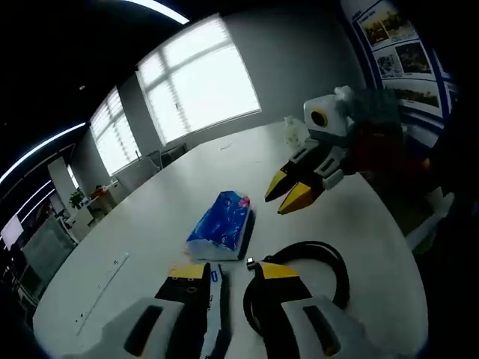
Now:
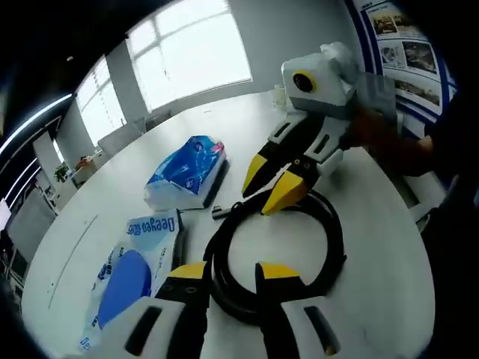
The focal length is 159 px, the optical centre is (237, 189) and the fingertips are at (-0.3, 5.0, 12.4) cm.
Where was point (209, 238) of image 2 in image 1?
[246, 286]
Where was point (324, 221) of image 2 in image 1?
[333, 264]
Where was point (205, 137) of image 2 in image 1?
[232, 192]
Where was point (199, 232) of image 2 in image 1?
[237, 280]
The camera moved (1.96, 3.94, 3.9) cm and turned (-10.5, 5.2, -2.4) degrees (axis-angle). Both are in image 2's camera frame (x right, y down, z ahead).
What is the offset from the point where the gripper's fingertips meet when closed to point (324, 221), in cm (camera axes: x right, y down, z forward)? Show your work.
In image 1: (333, 264)
Lens distortion: too large to triangulate
Depth by eye ≈ 13.1 cm
Right of the camera ≈ 8.1 cm
Down from the camera ≈ 3.0 cm
From the fingertips = (right, down, depth) − fingertips = (8.1, 3.0, 13.1) − (-0.3, 5.0, 12.4) = (8.4, -2.0, 0.7) cm
Between the fingers? no
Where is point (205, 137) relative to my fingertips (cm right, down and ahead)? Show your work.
In image 1: (232, 192)
Lens distortion: too large to triangulate
Depth by eye ≈ 26.9 cm
Right of the camera ≈ -5.8 cm
Down from the camera ≈ -9.3 cm
From the fingertips = (right, down, depth) − fingertips = (-5.8, -9.3, 26.9) − (-0.3, 5.0, 12.4) = (-5.5, -14.3, 14.5) cm
Between the fingers? no
